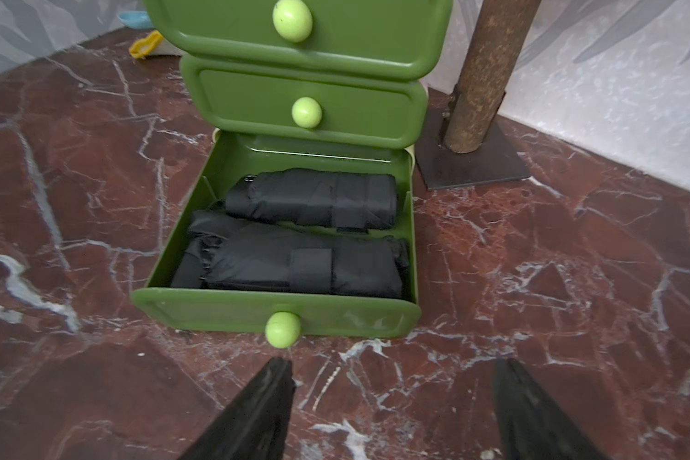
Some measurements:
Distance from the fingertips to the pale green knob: 147 mm.
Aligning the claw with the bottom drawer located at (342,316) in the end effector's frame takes 37 mm to the left and 87 mm down.
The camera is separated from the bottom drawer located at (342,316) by 225 mm.
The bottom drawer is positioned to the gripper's left.
